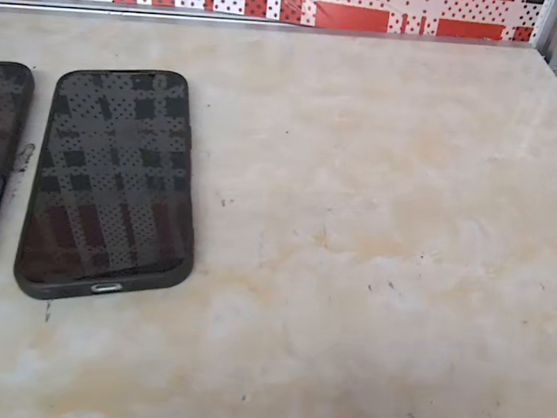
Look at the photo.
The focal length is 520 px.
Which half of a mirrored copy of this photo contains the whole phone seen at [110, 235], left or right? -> right
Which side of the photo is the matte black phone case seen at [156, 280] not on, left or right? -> right
